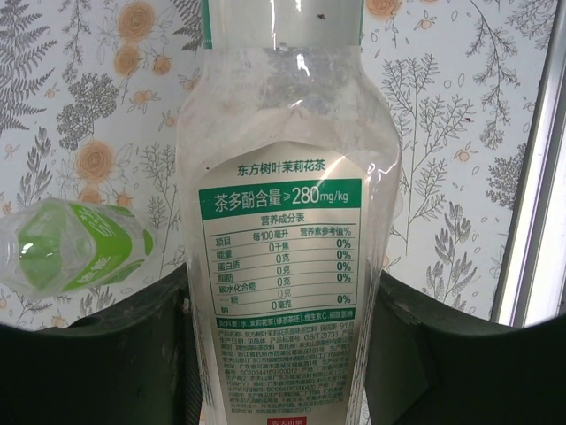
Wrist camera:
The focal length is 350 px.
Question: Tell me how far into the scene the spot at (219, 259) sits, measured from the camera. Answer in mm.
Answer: The spot at (219, 259) sits about 85 millimetres away.

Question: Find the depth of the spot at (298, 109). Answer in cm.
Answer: Estimated at 8.2 centimetres.

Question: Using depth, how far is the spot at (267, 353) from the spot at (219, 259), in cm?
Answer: About 3.1 centimetres.

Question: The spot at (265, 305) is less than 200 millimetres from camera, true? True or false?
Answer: True

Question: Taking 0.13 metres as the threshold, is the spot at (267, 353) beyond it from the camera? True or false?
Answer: False

